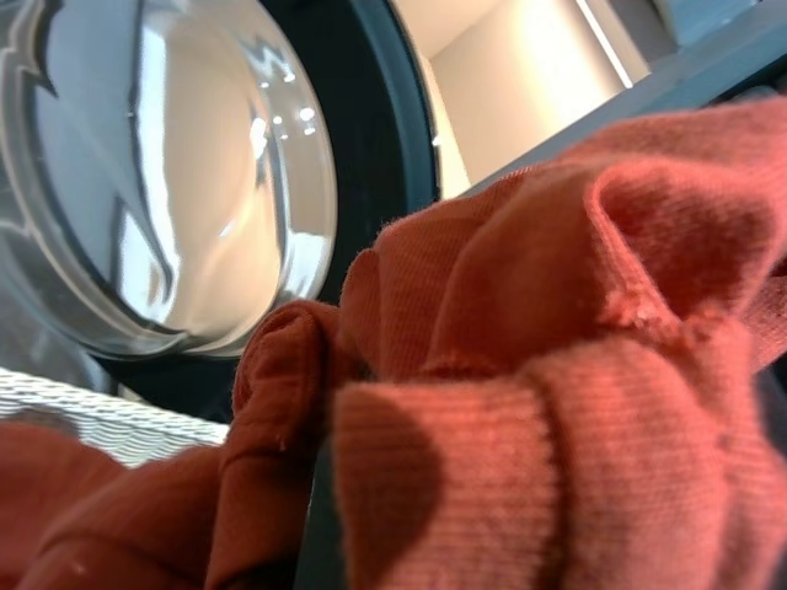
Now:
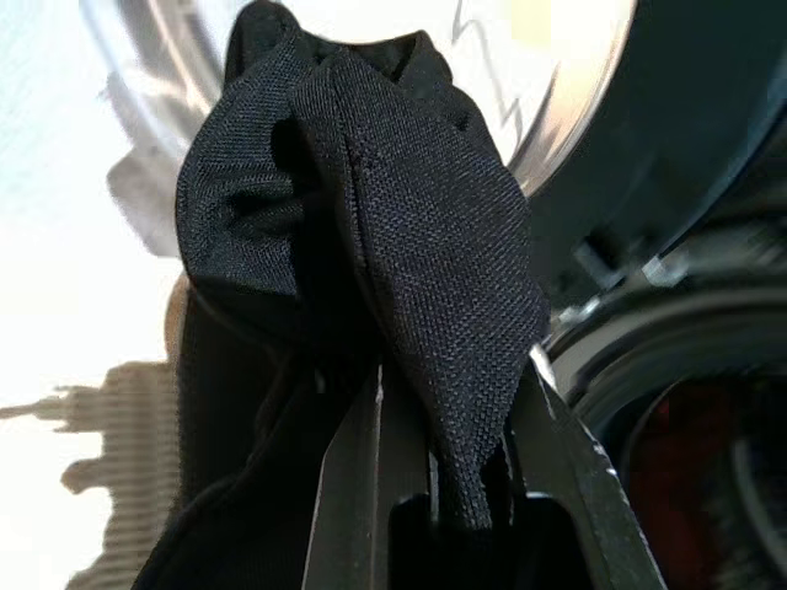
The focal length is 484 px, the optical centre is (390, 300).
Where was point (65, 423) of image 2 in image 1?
out of view
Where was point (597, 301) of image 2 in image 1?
hidden
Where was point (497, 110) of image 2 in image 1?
[256, 290]
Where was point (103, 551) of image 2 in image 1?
out of view
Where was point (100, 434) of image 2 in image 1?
out of view
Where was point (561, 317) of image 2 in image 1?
hidden
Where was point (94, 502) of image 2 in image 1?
out of view
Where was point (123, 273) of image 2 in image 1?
out of view
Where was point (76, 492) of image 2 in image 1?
out of view
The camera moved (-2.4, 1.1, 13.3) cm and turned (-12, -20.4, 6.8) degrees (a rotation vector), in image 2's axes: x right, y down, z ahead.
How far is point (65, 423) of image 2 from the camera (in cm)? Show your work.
In image 1: out of view, so can't triangulate
Estimated depth ≈ 21.8 cm
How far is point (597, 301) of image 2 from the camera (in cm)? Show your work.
In image 1: hidden, so can't triangulate
Estimated depth ≈ 30.3 cm
